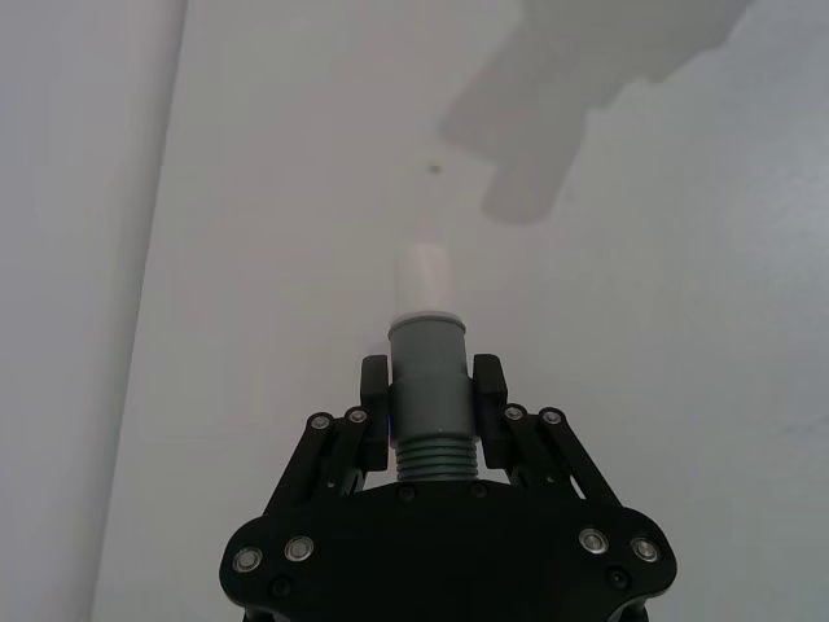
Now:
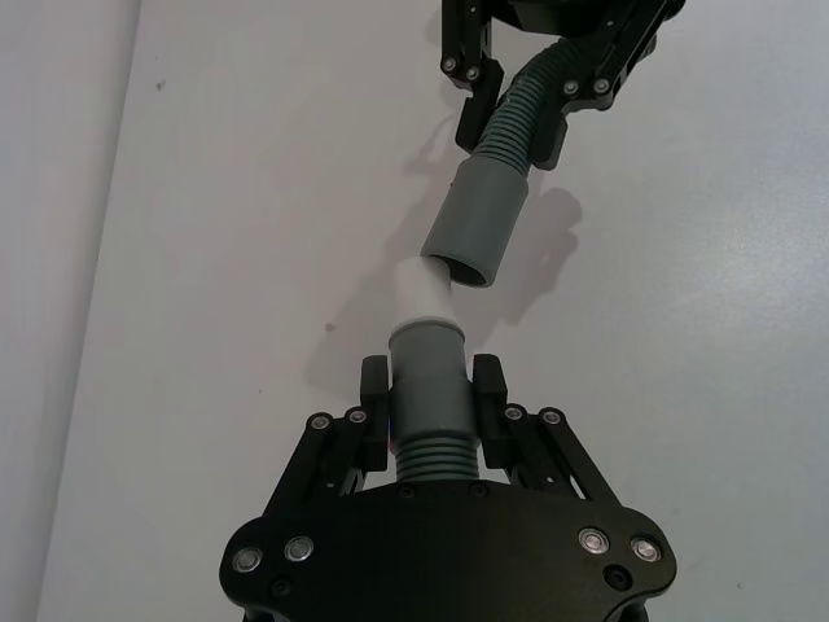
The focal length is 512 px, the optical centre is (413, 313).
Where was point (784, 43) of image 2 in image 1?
out of view
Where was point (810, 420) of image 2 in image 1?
out of view
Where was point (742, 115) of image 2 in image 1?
out of view
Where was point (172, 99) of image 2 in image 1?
out of view
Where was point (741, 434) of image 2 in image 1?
out of view
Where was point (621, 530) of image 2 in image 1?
on the gripper
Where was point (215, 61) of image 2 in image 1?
out of view
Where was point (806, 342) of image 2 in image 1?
out of view
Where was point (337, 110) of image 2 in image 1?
out of view
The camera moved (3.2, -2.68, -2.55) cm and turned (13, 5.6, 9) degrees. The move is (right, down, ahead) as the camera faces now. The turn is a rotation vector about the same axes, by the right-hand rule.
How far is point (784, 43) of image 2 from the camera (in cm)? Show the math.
Match in image 1: out of view, so can't triangulate
Depth by eye ≈ 24.8 cm
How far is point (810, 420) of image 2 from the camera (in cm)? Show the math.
Match in image 1: out of view, so can't triangulate
Depth by eye ≈ 17.8 cm
